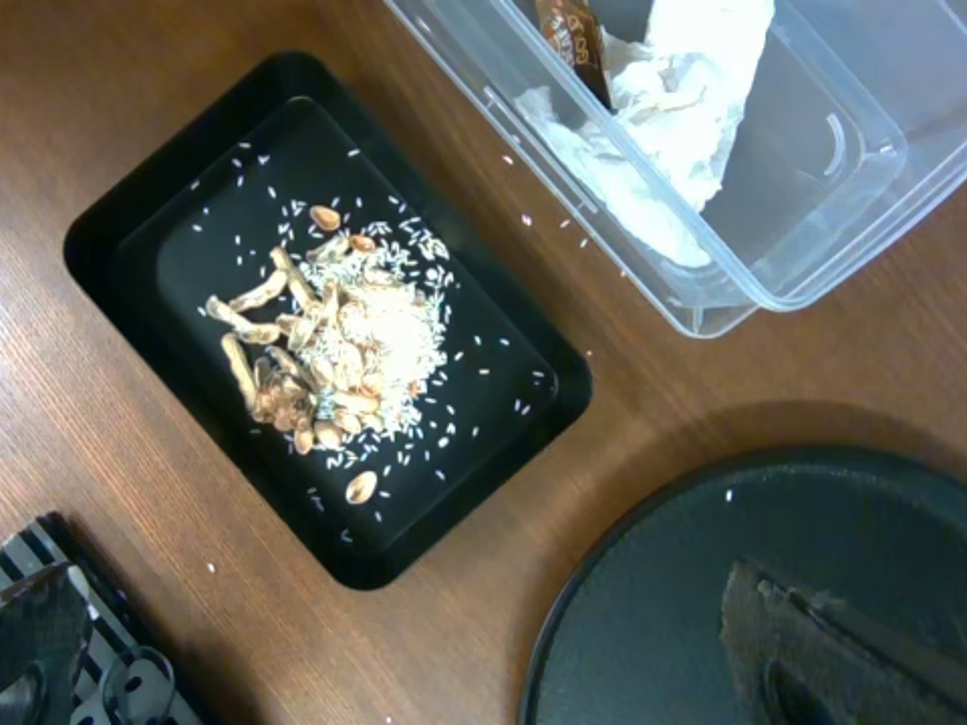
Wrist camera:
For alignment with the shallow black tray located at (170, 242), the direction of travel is left.
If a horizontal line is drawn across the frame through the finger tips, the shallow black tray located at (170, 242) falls above it.
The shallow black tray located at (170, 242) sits 40.7 cm from the camera.
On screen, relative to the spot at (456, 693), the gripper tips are higher.
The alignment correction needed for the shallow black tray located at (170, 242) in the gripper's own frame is 15.0 cm left and 3.9 cm down.
